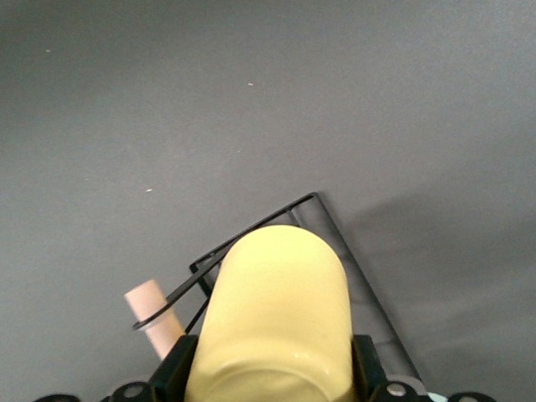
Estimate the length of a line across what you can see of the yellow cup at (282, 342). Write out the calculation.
Real size: about 5.3 cm
Endpoints: (199, 342), (350, 342)
Apparent size = 350 - 199 = 151 px
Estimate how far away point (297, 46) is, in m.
0.304
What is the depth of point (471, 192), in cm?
30.6
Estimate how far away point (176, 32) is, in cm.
31.5
